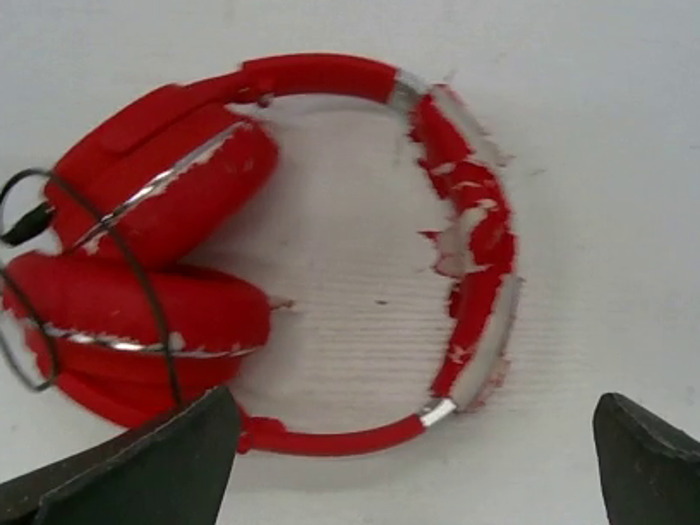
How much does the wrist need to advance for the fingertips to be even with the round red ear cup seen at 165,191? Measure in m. Approximately 0.097 m
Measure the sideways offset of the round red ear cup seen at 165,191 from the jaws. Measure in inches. 3.4 in left
